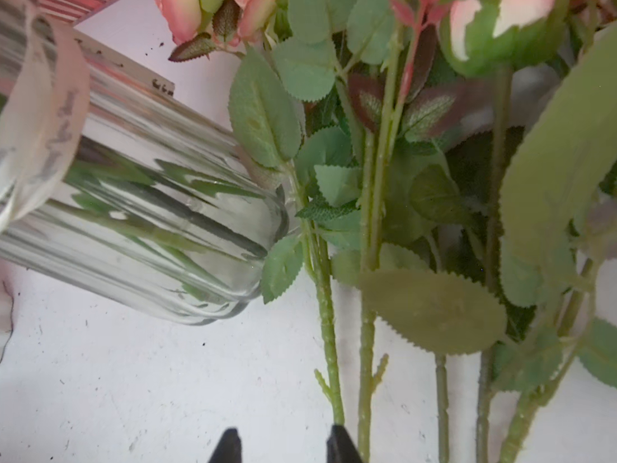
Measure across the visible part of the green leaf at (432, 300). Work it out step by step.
True span ≈ 2.9 cm
Opposite edges: (426, 350), (436, 273)
Span in the image = √((436 - 426)² + (350 - 273)²) = 78 px
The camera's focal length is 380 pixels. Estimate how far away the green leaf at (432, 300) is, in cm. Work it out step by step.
Depth = focal length × true span / span in the image = 380 × 2.9 / 78 = 14.1 cm
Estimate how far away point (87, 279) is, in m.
0.153
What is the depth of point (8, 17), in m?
0.099
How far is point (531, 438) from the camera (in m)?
0.155
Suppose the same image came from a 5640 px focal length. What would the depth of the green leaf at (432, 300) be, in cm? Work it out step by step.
Depth = focal length × true span / span in the image = 5640 × 2.9 / 78 = 209.7 cm
